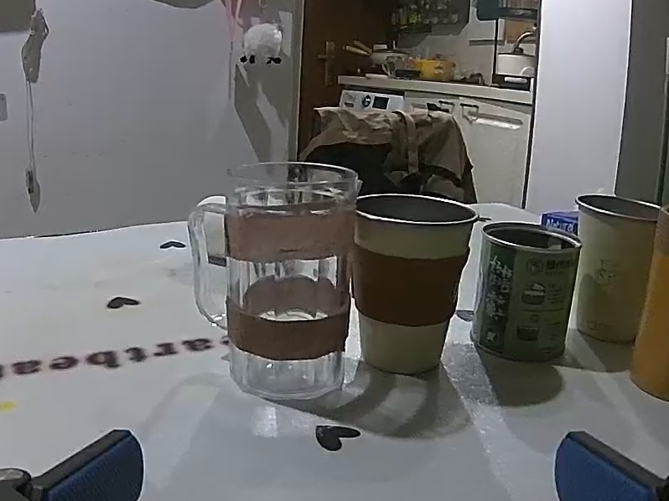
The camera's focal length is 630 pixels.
Query: For someone standing opposite the camera and facing it, is the green can at (525, 293) to their right or left of the beige cup at (413, 244)?
Result: left
Query: Which direction, left or right from the camera's perspective, does the green can at (525, 293) travel if someone pushes it directly toward the beige cup at (413, 244)?
Result: left
